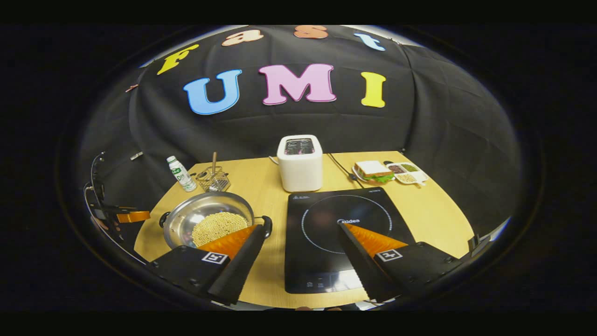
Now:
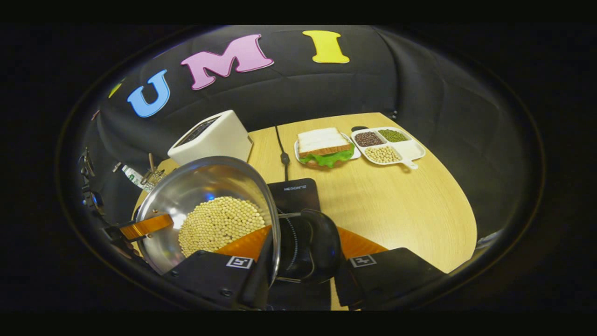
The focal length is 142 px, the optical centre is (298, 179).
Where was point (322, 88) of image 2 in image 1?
[360, 128]
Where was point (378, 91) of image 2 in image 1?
[395, 133]
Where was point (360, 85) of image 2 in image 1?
[385, 128]
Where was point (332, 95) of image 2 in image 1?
[365, 134]
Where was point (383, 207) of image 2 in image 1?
[410, 202]
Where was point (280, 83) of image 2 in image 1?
[333, 119]
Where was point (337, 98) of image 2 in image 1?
[368, 137]
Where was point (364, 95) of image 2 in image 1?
[385, 136]
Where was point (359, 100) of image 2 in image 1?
[382, 139]
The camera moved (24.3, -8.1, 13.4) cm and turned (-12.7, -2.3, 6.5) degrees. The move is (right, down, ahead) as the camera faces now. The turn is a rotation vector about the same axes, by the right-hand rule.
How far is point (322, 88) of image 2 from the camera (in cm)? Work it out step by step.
Match in image 1: (360, 128)
Lens distortion: too large to triangulate
Depth: about 48.6 cm
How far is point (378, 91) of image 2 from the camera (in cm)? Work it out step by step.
Match in image 1: (395, 133)
Lens distortion: too large to triangulate
Depth: about 48.0 cm
